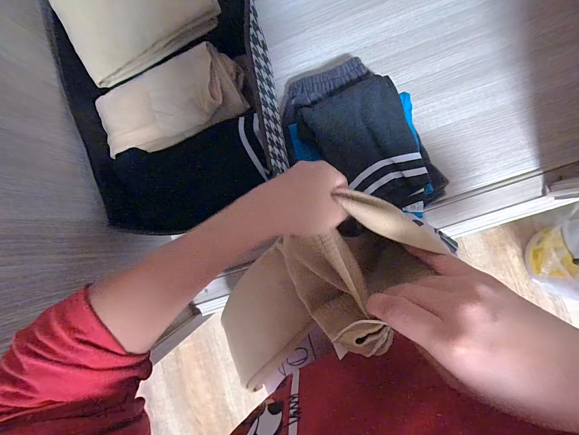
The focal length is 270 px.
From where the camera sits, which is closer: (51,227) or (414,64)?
(51,227)

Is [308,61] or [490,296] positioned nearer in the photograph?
[490,296]

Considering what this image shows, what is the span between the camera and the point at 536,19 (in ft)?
1.90

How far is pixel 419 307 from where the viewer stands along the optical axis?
0.17m

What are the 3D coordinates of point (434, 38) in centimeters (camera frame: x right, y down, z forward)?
(29.2, -36.1, 54.5)

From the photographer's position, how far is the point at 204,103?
1.394 ft

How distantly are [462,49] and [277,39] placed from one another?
37.7 cm

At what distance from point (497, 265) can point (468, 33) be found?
20.25 inches

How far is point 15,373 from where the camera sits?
0.16m

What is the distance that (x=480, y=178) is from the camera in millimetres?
526

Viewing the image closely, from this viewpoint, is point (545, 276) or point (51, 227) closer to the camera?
point (51, 227)

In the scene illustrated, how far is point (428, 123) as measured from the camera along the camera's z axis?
545 millimetres

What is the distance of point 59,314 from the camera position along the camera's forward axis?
0.595 ft

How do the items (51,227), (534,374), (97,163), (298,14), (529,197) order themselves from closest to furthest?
(534,374), (51,227), (97,163), (529,197), (298,14)

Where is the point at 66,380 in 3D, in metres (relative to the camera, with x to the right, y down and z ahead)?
(-0.141, 0.103, 0.170)

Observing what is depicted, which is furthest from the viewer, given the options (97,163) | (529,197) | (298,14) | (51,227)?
(298,14)

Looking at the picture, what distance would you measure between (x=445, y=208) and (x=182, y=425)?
835 millimetres

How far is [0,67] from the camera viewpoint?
0.33m

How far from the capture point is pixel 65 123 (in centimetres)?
39.9

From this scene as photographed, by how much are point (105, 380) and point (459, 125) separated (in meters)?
0.65

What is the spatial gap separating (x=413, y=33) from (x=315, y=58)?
202 mm

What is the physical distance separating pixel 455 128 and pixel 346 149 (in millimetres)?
244

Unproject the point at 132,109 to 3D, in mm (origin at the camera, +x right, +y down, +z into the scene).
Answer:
(-263, -180, 452)
